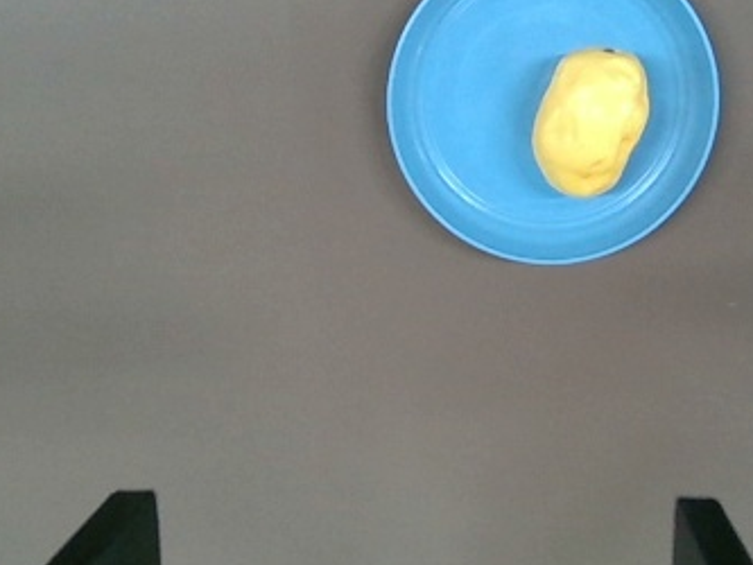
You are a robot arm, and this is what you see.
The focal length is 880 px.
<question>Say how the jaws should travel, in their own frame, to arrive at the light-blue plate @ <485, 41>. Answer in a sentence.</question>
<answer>Shift 0.6 in right, 4.4 in up and 15.0 in forward.</answer>
